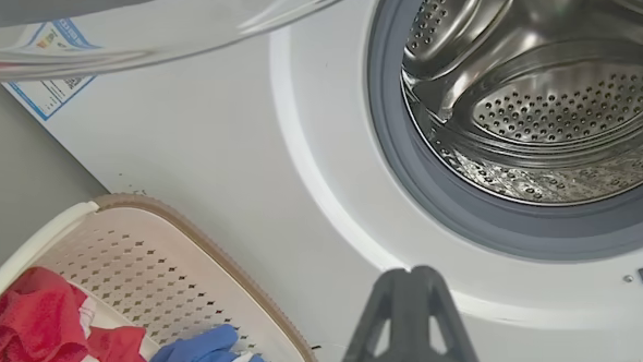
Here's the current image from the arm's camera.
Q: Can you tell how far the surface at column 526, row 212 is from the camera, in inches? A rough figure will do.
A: About 21 inches
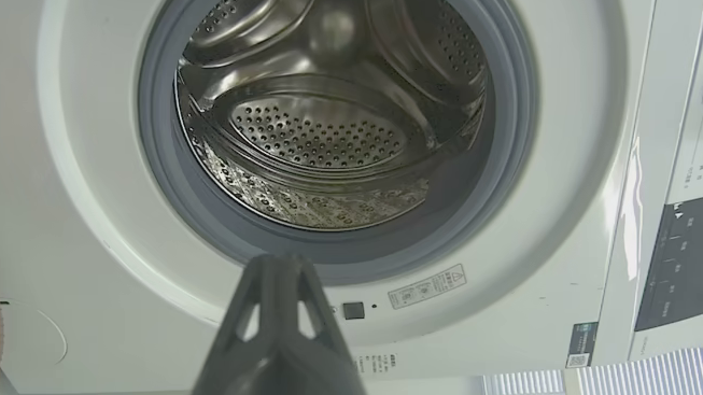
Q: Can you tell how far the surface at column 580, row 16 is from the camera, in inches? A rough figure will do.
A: About 17 inches
